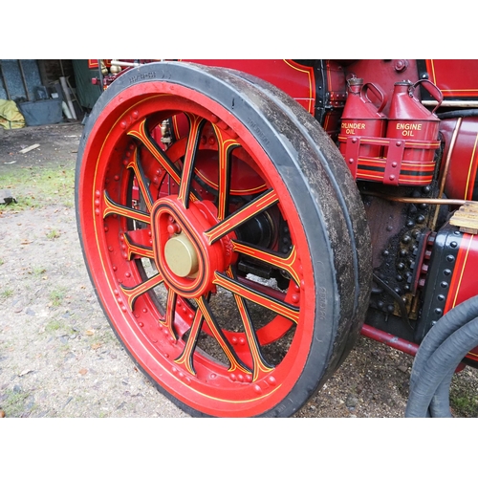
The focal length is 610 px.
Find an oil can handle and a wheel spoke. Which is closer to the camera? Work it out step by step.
Oil can handle: at (431, 91), depth ≈ 199.2 cm
Wheel spoke: at (250, 336), depth ≈ 229.5 cm
Comparison: 199.2 < 229.5
Answer: oil can handle
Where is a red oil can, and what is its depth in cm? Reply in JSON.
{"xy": [414, 120], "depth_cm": 196.6}
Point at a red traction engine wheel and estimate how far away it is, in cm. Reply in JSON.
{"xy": [220, 237], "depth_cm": 220.8}
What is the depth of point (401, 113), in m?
1.998
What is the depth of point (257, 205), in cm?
206.5
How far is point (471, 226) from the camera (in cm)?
189.0
